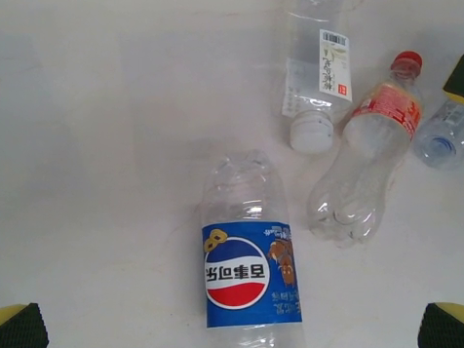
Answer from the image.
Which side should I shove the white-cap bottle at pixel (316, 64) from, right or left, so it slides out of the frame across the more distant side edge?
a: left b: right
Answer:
b: right
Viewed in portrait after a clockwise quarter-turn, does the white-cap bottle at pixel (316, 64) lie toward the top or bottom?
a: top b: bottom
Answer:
b: bottom
